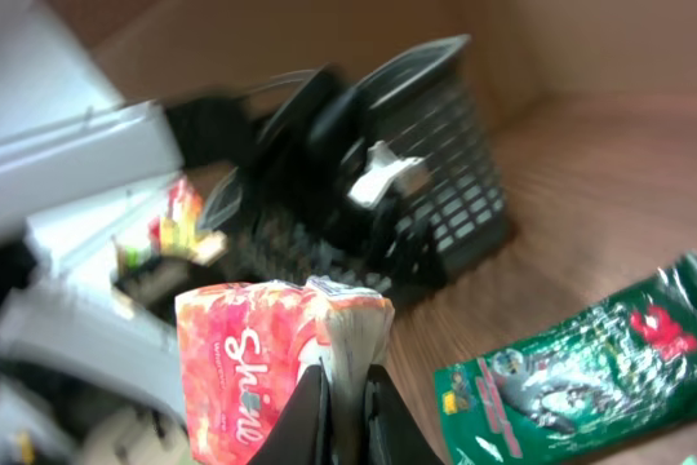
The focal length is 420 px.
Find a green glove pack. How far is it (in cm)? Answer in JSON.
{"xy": [649, 362], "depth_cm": 34.9}
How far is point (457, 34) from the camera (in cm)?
89.3
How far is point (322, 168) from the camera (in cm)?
36.2
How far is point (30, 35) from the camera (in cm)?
220.6
